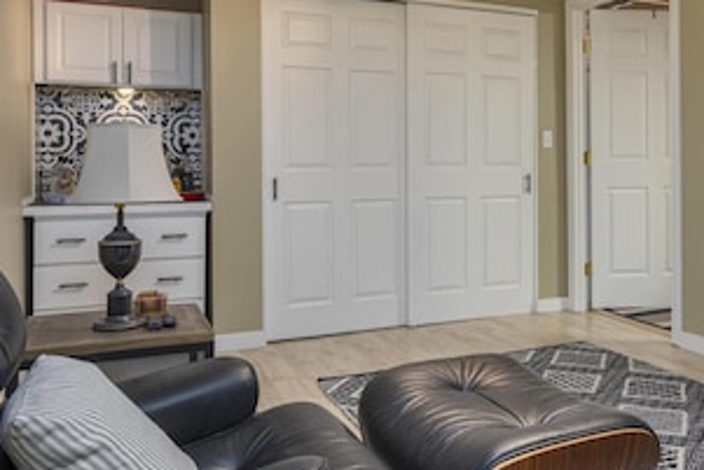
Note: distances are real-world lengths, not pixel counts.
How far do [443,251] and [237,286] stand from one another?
139 cm

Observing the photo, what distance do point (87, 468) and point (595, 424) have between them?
108 centimetres

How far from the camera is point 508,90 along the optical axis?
484cm

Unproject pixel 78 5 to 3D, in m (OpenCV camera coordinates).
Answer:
(-1.63, -1.42, 4.50)

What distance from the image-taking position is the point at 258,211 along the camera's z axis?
4.38m

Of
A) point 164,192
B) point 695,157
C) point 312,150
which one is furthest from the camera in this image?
point 312,150

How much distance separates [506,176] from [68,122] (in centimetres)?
292

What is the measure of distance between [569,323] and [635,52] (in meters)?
2.08

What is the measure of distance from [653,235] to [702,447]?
2770 mm

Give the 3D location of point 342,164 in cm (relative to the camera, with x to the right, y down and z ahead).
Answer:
(-3, -46, 456)

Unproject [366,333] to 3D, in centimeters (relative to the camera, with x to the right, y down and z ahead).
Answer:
(12, 64, 465)

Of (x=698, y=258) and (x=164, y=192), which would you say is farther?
(x=698, y=258)

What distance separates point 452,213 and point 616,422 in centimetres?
322

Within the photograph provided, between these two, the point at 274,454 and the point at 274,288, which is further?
the point at 274,288

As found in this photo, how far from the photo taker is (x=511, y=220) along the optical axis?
16.1 feet

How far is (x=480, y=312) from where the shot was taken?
16.1ft

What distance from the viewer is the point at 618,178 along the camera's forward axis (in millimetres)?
4910

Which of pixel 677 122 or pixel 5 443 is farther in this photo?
pixel 677 122

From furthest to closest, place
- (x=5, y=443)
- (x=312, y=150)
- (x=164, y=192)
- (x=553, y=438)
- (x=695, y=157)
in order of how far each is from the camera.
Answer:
(x=312, y=150)
(x=695, y=157)
(x=164, y=192)
(x=553, y=438)
(x=5, y=443)

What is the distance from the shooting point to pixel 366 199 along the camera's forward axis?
4.63 m

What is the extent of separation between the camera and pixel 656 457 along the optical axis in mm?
1651

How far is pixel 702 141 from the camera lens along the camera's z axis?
3.68 m

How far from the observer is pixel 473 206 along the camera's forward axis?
4.83 metres
